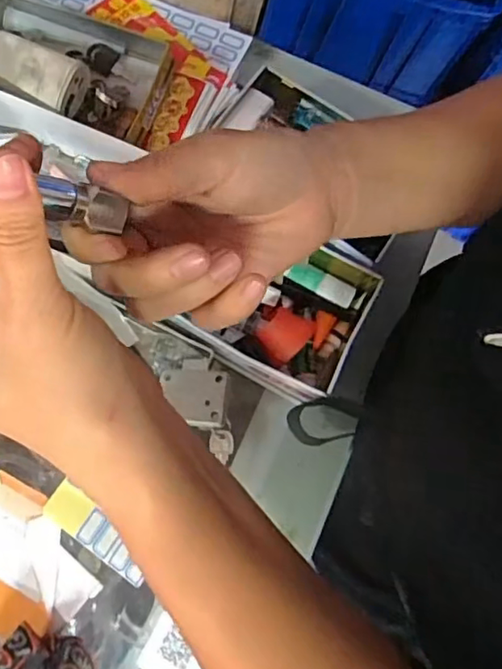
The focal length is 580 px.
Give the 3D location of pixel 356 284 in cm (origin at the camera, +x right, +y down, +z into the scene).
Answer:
(7.3, -4.2, 45.0)

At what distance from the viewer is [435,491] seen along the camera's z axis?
40.7 centimetres

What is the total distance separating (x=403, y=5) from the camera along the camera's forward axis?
0.964 meters

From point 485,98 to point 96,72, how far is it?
0.297 m

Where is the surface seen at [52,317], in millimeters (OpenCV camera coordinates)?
(-61, -6, 167)

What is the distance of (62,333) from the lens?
16.9 cm

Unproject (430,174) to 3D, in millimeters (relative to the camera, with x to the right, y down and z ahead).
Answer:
(82, -79, 287)

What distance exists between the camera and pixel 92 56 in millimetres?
450

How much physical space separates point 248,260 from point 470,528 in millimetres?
247

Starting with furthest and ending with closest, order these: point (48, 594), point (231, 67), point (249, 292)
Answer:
point (231, 67) > point (48, 594) > point (249, 292)

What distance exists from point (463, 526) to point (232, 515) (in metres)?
0.224

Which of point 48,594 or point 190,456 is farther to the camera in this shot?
point 48,594

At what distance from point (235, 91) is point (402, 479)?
326mm

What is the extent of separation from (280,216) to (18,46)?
1.007 ft

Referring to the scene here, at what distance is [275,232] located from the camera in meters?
0.248

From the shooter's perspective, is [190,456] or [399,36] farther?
[399,36]

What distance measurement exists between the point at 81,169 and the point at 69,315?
30.7 centimetres

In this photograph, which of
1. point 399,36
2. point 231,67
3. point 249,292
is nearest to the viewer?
point 249,292

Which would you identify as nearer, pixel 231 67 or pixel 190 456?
pixel 190 456

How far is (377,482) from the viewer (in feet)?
1.361

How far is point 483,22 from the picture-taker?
3.180 feet

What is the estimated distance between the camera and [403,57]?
1093mm

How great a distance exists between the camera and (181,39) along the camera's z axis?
0.479 metres
